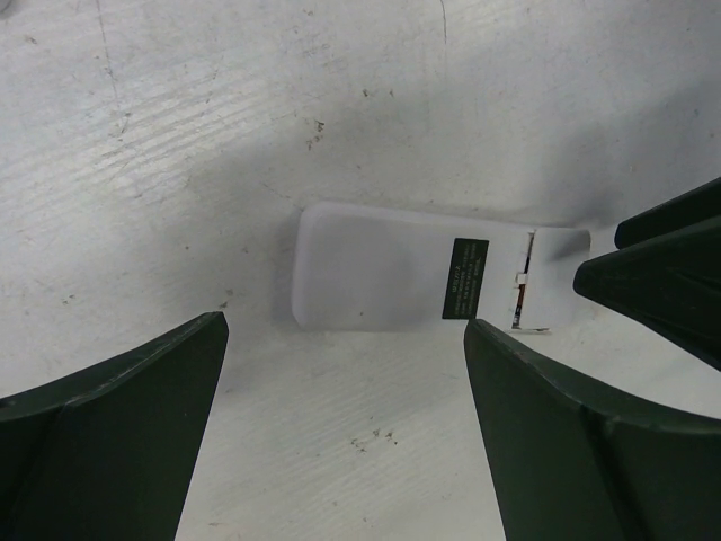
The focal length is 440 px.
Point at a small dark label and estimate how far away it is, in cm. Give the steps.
Pixel: (465, 292)
Edge pixels: (458, 319), (471, 239)
Span in the image = √((471 - 458)² + (319 - 239)²) = 81 px
Real span ≈ 3.6 cm
Depth = focal length · real span / span in the image = 440 · 3.6 / 81 = 19.6 cm
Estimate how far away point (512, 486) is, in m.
0.10
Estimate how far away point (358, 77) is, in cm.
18.0
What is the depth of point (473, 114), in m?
0.20
